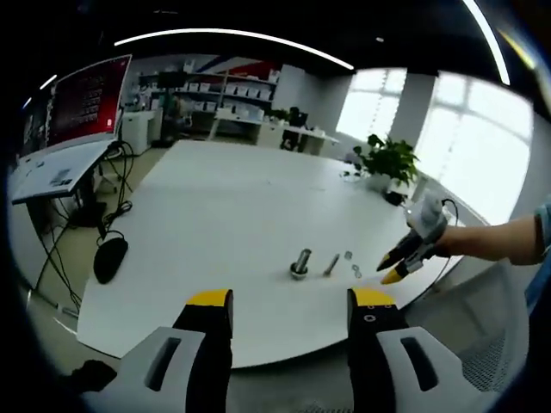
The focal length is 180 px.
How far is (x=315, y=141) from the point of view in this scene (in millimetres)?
3318

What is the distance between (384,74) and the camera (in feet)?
8.965

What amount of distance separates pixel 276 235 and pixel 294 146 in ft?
11.553

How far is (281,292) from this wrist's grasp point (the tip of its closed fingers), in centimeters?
21.3

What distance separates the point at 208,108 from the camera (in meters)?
4.159

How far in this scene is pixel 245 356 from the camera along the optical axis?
0.193m

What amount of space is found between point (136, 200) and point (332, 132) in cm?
494.3

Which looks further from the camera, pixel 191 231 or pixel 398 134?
pixel 398 134

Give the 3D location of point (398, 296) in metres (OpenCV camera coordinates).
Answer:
(0.272, 0.211, 0.346)

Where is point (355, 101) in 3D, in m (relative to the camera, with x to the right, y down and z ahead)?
(1.700, -2.670, 3.716)

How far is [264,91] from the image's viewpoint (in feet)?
14.458

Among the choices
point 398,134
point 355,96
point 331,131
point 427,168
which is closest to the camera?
point 427,168

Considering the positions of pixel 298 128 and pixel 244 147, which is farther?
pixel 298 128

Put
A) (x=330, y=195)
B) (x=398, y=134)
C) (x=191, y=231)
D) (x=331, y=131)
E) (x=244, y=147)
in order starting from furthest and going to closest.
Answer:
1. (x=331, y=131)
2. (x=398, y=134)
3. (x=244, y=147)
4. (x=330, y=195)
5. (x=191, y=231)

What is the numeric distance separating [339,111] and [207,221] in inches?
194.71

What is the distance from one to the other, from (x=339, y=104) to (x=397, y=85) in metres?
1.950

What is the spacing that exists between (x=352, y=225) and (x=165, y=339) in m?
0.605

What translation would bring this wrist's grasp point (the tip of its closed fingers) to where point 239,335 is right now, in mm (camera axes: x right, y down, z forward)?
(-68, 139, 97)

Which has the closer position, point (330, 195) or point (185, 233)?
point (185, 233)

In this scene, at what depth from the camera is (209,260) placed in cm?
33.0

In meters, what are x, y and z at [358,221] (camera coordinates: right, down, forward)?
(0.260, 0.043, 0.622)

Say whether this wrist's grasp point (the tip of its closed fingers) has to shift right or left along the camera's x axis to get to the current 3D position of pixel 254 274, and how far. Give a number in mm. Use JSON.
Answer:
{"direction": "left", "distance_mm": 59}

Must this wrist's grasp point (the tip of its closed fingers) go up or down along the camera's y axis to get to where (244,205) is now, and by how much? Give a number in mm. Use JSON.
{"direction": "up", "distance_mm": 64}

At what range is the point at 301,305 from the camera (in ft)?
0.969

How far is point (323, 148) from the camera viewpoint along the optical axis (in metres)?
3.223

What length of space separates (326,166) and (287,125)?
96.22 inches

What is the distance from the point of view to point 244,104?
4444mm
